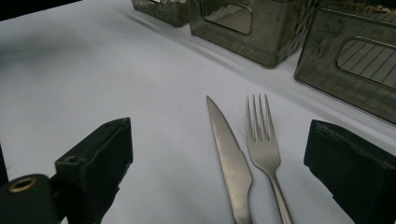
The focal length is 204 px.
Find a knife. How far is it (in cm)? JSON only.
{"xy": [231, 158], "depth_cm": 16.2}
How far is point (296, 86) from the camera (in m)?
0.21
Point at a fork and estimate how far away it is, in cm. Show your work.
Position in the image: (263, 144)
Opposite edges: (254, 163), (279, 157)
Size in the image = √((279 - 254)² + (163 - 157)²) = 26 px
Real size ≈ 2.1 cm
Depth = focal length × real size / size in the image = 204 × 2.1 / 26 = 16.5 cm
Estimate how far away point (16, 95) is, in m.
0.25
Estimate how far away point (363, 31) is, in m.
0.15
